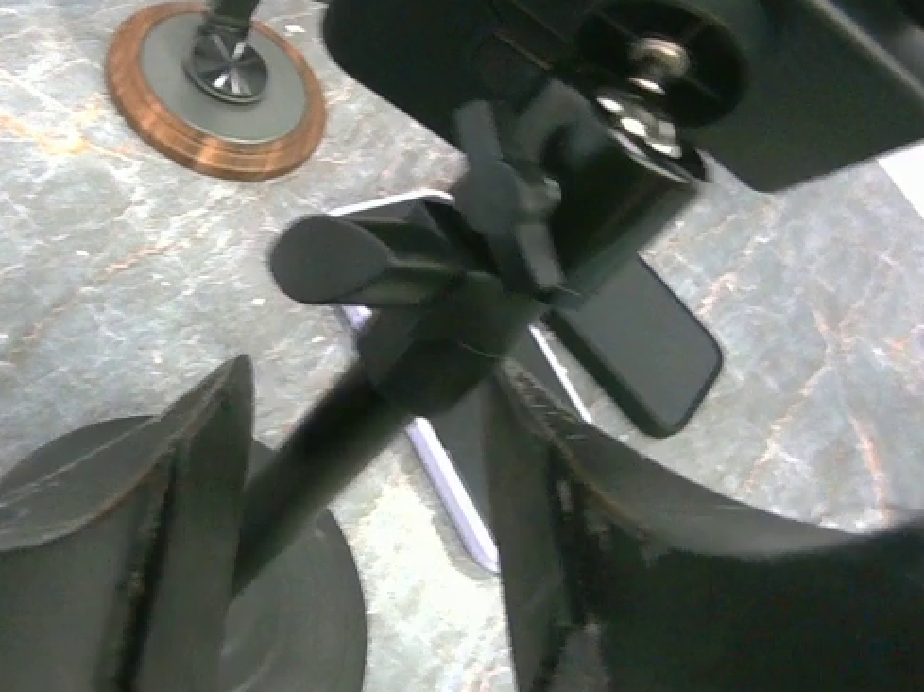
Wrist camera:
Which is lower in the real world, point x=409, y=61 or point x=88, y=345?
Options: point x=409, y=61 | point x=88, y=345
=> point x=88, y=345
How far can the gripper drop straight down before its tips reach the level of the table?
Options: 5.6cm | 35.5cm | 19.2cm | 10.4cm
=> 10.4cm
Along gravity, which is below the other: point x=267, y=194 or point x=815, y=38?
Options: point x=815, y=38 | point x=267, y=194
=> point x=267, y=194
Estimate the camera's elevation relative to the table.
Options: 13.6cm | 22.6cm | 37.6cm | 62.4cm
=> 22.6cm
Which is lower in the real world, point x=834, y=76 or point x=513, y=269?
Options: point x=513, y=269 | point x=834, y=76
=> point x=513, y=269
